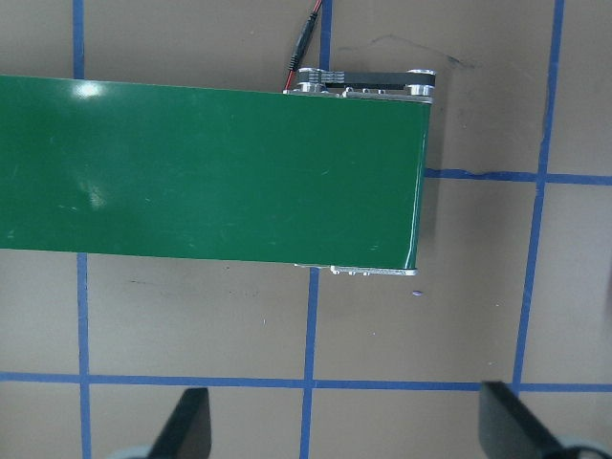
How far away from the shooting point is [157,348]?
0.479 metres

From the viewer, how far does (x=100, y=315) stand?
470 mm

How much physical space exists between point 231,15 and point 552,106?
0.341 metres

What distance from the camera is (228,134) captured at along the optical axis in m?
0.383

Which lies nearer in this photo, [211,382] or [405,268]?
[405,268]

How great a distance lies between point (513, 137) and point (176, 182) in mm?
345

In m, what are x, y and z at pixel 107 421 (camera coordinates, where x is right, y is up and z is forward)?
(-0.224, -0.213, 0.488)

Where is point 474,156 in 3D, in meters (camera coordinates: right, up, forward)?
(0.173, 0.076, 0.465)

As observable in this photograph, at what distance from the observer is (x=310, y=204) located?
395mm

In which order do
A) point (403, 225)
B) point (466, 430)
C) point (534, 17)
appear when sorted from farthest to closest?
point (466, 430) > point (534, 17) > point (403, 225)

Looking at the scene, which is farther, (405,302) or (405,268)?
(405,302)

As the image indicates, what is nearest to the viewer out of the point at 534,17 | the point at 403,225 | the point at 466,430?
the point at 403,225

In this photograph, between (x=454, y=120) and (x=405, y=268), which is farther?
(x=454, y=120)

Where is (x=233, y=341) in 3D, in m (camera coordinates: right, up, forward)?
(-0.083, -0.123, 0.482)

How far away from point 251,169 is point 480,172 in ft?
0.803

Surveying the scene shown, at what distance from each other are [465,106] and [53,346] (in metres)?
0.505

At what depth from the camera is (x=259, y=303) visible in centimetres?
47.7

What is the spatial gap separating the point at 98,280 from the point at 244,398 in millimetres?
202

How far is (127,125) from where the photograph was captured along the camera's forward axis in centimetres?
37.9

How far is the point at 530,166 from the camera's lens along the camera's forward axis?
47.0 cm

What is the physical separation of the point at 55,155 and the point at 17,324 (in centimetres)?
20.9

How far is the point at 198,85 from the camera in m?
0.440

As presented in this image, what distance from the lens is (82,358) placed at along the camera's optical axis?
47.6 centimetres
